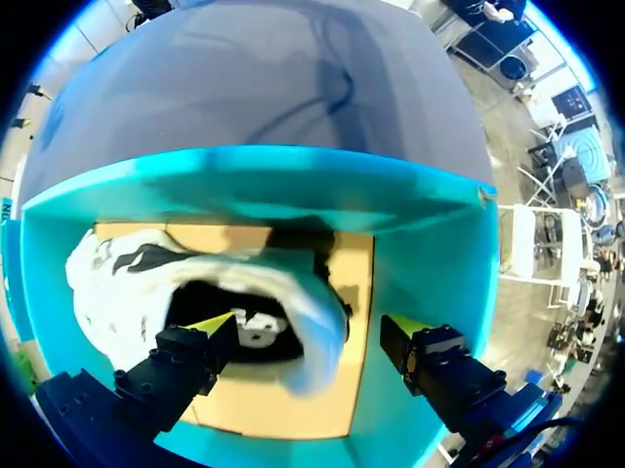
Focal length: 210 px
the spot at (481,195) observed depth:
6 cm
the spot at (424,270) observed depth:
11 cm
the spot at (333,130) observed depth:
20 cm
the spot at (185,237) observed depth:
18 cm
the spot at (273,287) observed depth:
10 cm
